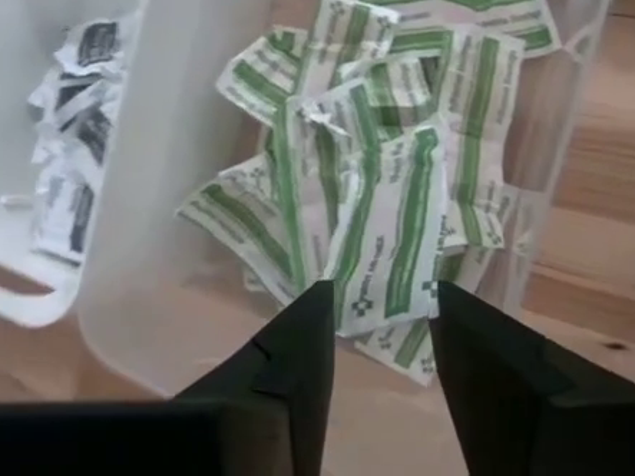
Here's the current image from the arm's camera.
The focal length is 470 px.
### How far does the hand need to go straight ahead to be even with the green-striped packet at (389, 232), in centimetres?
5

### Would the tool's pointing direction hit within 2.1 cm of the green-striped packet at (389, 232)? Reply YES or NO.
YES

